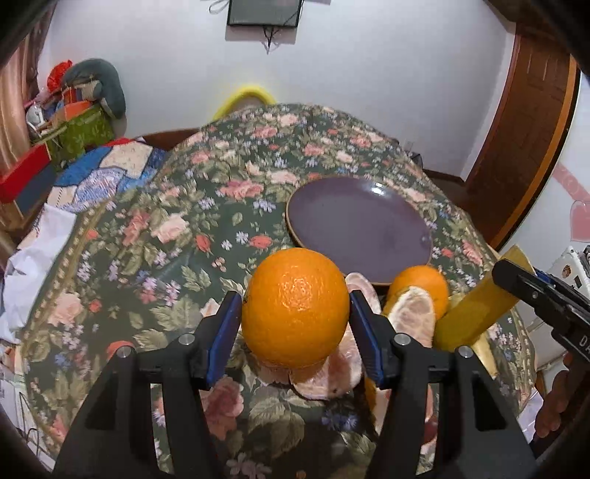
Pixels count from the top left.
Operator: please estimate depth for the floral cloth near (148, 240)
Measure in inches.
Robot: It's roughly 8.3 inches from the lens.
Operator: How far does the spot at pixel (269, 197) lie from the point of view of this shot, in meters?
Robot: Looks like 0.302 meters.
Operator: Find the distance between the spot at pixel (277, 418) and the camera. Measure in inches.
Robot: 4.5 inches from the camera.
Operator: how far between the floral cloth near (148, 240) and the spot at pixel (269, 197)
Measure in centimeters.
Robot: Somewhere around 16.6 centimeters.
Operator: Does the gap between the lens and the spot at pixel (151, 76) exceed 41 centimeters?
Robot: Yes.
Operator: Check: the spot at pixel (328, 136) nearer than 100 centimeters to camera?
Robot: Yes.
